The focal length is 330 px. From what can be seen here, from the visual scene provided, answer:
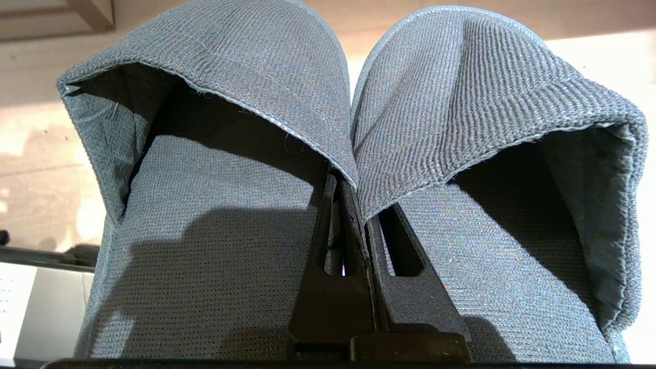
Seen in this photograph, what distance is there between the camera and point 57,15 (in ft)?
1.84

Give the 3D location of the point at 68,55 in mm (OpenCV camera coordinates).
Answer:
(-480, -238, 604)

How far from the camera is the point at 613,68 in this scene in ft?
2.29

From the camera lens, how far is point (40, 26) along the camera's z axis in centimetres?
58.0

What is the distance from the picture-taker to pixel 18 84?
0.59 metres

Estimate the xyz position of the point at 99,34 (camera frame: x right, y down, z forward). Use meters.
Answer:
(-0.433, -0.281, 0.615)

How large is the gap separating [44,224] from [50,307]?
1.056ft

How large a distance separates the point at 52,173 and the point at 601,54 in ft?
3.61

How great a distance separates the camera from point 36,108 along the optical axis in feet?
1.92

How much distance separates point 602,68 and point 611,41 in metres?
0.07

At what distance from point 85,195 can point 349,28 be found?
57.6cm

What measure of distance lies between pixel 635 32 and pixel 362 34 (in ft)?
1.96

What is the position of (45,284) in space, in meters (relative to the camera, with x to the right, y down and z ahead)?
(-0.282, 0.099, 0.325)

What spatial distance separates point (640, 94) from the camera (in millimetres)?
697

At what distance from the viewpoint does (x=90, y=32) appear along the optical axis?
0.61 metres

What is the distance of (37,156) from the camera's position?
57.4 cm

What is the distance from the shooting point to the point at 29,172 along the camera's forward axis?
0.57 metres
